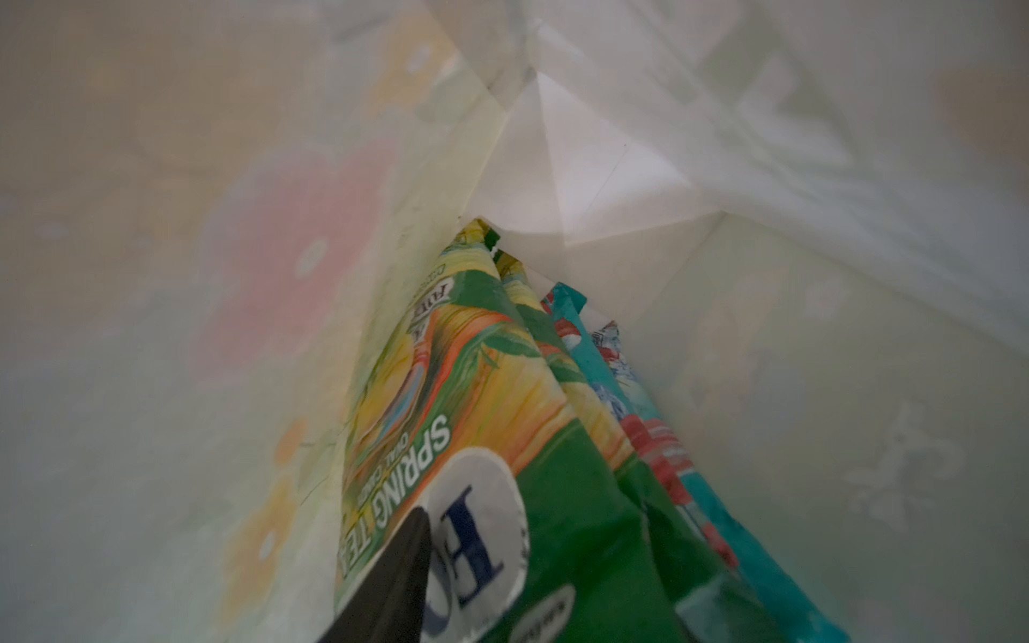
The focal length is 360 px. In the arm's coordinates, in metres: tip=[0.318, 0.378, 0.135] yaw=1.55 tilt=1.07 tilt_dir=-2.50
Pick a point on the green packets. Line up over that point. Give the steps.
Green packets: pixel (501, 445)
Going straight down, the gripper lands at: (502, 524)
Error right in the image ≈ 0.004 m
Error up in the image ≈ 0.018 m
Image right, in the arm's axes = (cos(yaw), sin(yaw)) = (cos(1.55), sin(1.55)) = (0.021, 1.000)
Image up, in the arm's axes = (-sin(yaw), cos(yaw)) = (-1.000, 0.021)
Move = error right × image right + error up × image up = 0.004 × (0.021, 1.000) + 0.018 × (-1.000, 0.021) = (-0.018, 0.004) m
Goal = tip + move = (0.318, 0.378) + (-0.018, 0.004) = (0.300, 0.382) m
Length of the move = √((-0.018)² + 0.004²) = 0.018 m
Lined up before moving (within 0.02 m)? 0.018 < 0.02, so yes
